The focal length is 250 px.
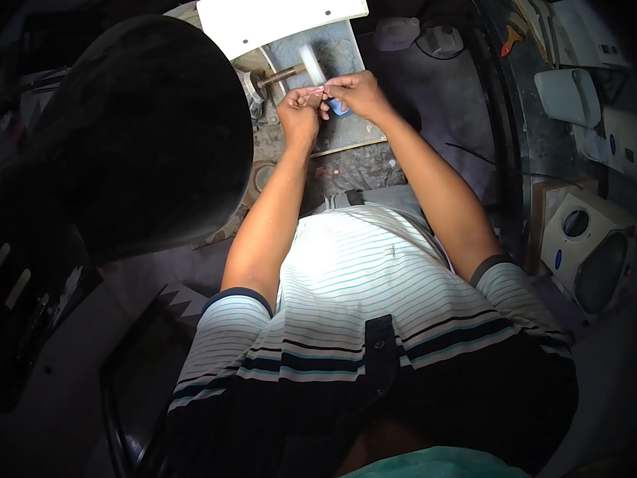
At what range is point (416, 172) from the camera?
363 millimetres

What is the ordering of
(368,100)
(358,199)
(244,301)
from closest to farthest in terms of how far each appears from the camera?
1. (244,301)
2. (368,100)
3. (358,199)

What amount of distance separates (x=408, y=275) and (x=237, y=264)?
24.4cm

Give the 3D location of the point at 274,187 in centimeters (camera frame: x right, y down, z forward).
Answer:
(-7.0, -8.3, 38.8)

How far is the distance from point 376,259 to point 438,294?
0.099 metres

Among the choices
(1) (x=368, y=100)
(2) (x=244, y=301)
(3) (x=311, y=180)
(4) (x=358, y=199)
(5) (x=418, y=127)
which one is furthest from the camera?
(5) (x=418, y=127)

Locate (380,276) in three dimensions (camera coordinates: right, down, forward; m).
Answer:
(0.077, 0.045, 0.293)

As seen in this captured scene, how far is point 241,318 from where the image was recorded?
11.13 inches

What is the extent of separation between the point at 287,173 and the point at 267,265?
15.5 centimetres

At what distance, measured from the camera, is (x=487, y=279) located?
0.252 m

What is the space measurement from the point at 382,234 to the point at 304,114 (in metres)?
0.241

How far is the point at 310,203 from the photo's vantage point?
642 millimetres

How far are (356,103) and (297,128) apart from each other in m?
0.109

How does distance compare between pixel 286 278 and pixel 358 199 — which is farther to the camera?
pixel 358 199

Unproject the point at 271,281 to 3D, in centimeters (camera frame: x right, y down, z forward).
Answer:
(-7.2, 6.5, 37.0)

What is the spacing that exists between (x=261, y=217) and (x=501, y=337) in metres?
0.360

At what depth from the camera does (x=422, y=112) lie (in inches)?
42.69

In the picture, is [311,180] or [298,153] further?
[311,180]

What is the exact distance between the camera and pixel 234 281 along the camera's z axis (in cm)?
34.7

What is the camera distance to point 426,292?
9.74 inches

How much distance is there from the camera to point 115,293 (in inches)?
75.88

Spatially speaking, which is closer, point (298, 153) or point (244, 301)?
point (244, 301)

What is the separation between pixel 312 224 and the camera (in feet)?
1.329
